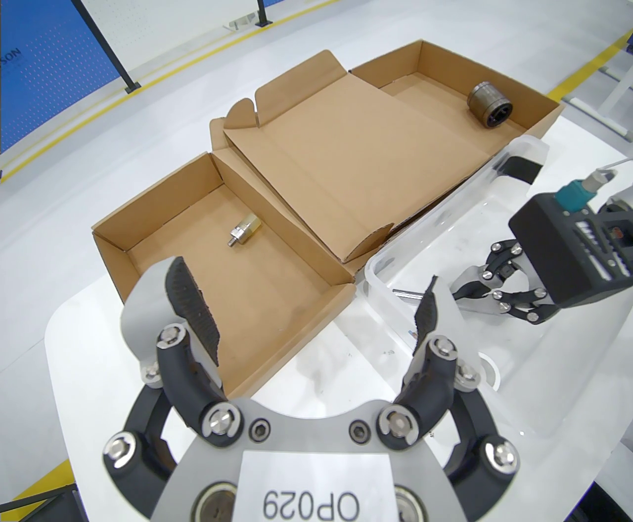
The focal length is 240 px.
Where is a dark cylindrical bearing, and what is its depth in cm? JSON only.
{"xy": [490, 105], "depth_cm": 39.6}
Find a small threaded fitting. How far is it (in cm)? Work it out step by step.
Position in the image: (244, 230)
Opposite edges: (228, 246), (257, 217)
Size in the image = sqrt((257 - 228)^2 + (246 - 217)^2) = 41 px
Physical size: about 6.1 cm
Distance = focal length * physical size / size in the image = 240 * 6.1 / 41 = 35.7 cm
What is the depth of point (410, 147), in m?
0.344
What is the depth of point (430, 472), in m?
0.052
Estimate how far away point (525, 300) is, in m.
0.202
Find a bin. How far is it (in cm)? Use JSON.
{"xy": [384, 258], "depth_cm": 24.3}
